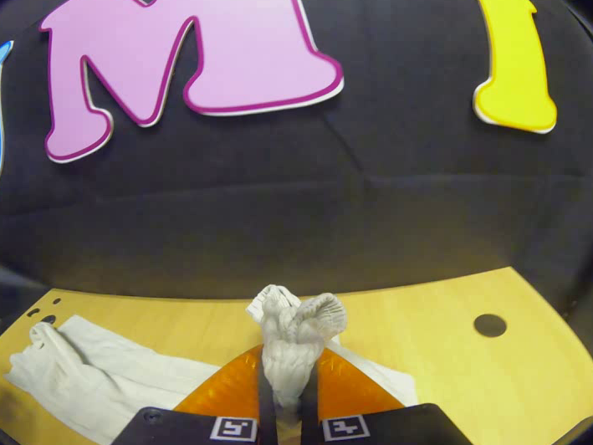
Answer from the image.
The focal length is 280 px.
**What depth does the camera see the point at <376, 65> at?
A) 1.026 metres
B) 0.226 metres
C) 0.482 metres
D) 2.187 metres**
B) 0.226 metres

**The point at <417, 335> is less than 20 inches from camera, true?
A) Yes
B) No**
A) Yes

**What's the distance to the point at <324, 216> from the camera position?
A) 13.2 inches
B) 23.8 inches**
A) 13.2 inches

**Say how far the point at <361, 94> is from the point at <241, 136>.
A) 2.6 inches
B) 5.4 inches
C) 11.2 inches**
B) 5.4 inches

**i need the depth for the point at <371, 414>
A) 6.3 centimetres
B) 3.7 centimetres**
A) 6.3 centimetres

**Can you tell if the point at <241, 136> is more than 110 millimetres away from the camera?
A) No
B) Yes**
B) Yes

